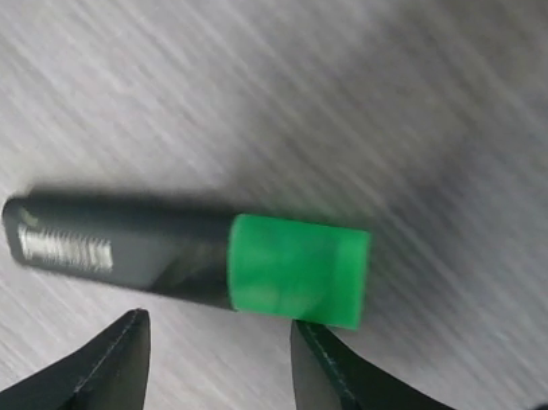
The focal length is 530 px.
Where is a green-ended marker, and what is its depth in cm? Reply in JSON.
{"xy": [243, 262], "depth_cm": 12.9}
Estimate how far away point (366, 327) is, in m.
0.144
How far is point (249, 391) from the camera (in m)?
0.170
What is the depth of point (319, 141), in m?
0.125
